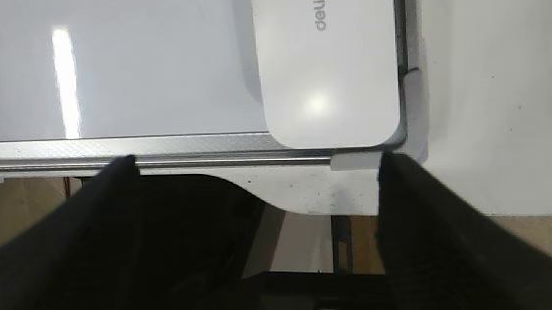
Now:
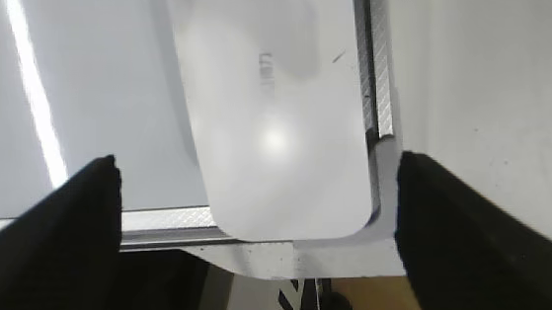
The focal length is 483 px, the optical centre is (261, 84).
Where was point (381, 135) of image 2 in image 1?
[410, 69]
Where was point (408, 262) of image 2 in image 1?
on the gripper
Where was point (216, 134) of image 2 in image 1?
[275, 47]
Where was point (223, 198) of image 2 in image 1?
[276, 106]
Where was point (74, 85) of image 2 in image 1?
[160, 23]
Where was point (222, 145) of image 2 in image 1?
[279, 57]
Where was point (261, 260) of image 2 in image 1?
[302, 193]
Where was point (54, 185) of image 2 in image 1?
[133, 109]
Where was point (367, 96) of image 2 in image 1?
[399, 36]
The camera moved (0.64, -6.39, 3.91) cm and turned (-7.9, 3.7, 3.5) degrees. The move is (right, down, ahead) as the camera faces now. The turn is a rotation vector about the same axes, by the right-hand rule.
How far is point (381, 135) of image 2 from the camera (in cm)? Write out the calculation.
In image 1: (410, 69)
Lens distortion: small
Corrected for the turn = (410, 69) rotated by (7.9, -3.7, -3.5) degrees = (375, -6)
Parallax in y = -6 - 135 = -141 px
Pixels from centre = -6 - 84 = -90 px
Depth = (focal length · move down - pixels from centre · move ahead) / parallax = (483 · (-6.39) - (-90) · 3.91) / (-141) = (-3086.37 - (-351.9)) / (-141) = -2734.47 / (-141) = 19.4 cm
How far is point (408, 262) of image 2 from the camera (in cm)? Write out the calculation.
In image 1: it moves with the camera, so can't triangulate
Estimated depth ≈ 11.2 cm
